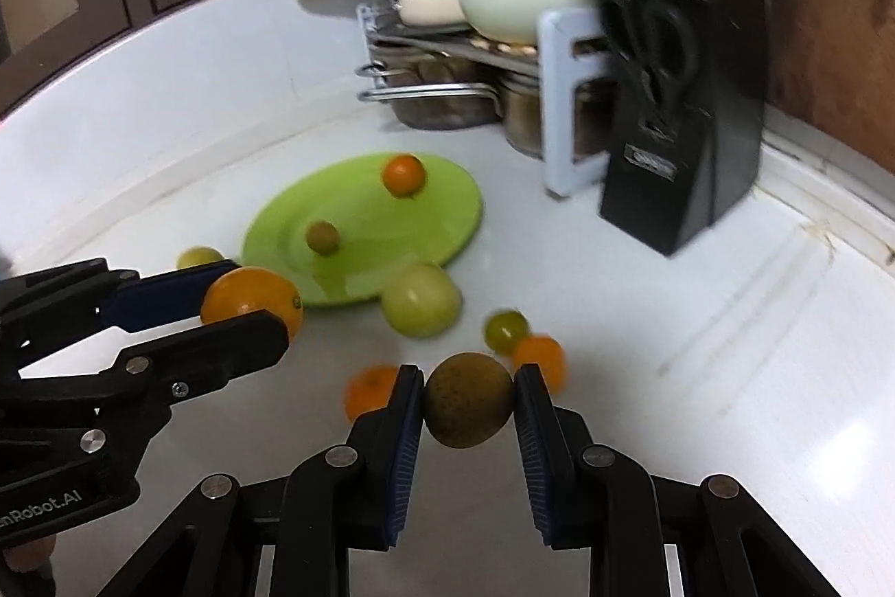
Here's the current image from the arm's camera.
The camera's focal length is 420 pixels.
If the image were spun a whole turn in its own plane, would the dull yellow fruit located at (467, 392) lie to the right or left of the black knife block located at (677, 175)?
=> left
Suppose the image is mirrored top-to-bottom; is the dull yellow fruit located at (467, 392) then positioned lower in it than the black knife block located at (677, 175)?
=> no
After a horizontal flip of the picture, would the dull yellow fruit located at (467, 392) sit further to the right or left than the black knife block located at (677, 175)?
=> right
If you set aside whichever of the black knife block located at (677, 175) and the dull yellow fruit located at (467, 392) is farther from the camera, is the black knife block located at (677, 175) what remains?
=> no
